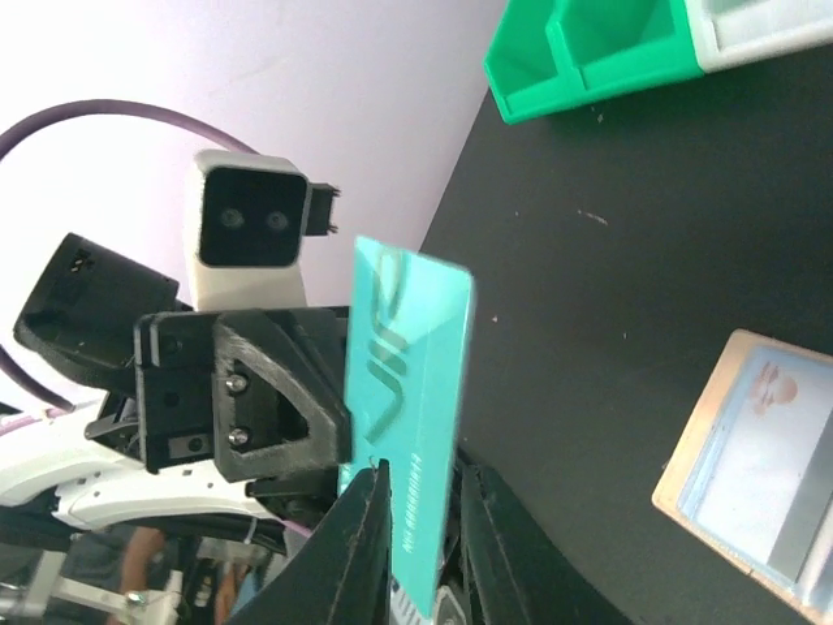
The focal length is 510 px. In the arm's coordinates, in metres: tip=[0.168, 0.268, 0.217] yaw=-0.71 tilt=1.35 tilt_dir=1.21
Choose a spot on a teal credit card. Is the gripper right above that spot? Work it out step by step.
Teal credit card: pixel (411, 311)
Spot straight below the gripper: right of the picture
Error right in the picture ≈ 0.002 m
Error up in the picture ≈ 0.040 m
Picture right, in the arm's axes = (cos(yaw), sin(yaw)) = (cos(-0.71), sin(-0.71)) = (0.758, -0.652)
Picture up, in the arm's axes = (-sin(yaw), cos(yaw)) = (0.652, 0.758)
Move = error right · picture right + error up · picture up = 0.002 · (0.758, -0.652) + 0.040 · (0.652, 0.758) = (0.028, 0.029) m
New position = tip + move = (0.168, 0.268) + (0.028, 0.029) = (0.196, 0.297) m
Length of the move = √(0.028² + 0.029²) = 0.040 m
Lined up (within 0.02 m)? 0.040 ≥ 0.02, so no
